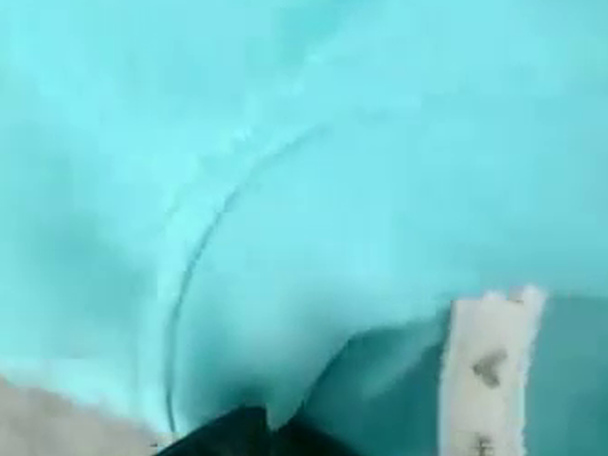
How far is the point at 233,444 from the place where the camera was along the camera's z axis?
12.1 centimetres

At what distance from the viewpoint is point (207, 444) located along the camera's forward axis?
120 mm

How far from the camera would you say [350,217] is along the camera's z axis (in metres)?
0.12

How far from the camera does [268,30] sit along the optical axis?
11.4 cm

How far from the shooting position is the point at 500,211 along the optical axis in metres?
0.12

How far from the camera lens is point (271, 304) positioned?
0.13 m

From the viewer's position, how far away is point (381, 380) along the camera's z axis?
13.2 centimetres

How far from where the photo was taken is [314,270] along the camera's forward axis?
0.413ft
